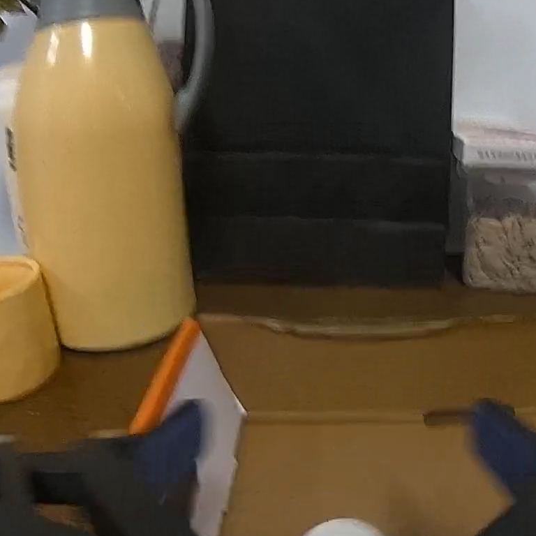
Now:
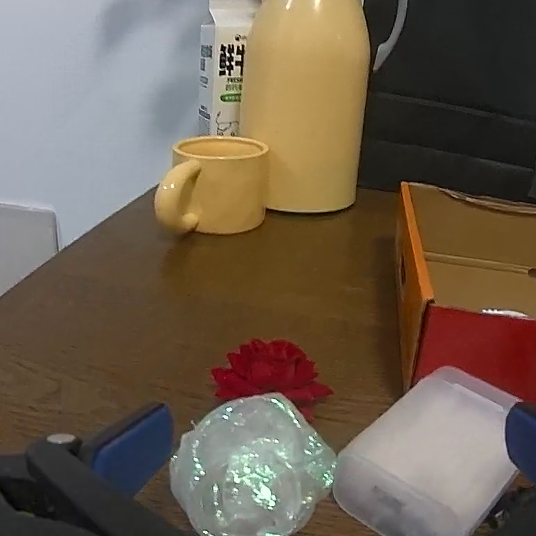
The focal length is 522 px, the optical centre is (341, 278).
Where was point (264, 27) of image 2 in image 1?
[26, 97]
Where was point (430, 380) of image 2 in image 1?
out of view
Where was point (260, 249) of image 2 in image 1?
[31, 425]
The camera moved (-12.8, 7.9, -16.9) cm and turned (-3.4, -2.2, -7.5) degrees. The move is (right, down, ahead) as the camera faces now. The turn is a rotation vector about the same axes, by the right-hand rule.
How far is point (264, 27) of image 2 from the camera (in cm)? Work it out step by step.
Match in image 1: (26, 97)
Lens distortion: too large to triangulate
Depth by eye ≈ 48.7 cm
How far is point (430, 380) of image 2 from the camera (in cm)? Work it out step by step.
Match in image 1: out of view, so can't triangulate
Depth by eye ≈ 24.8 cm
